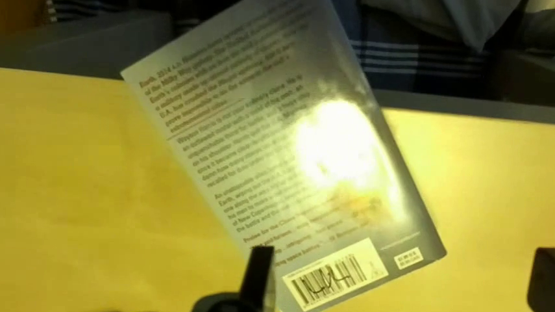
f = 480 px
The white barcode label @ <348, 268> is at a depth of 28.5 centimeters.
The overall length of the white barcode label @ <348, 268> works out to 5.8 centimeters.
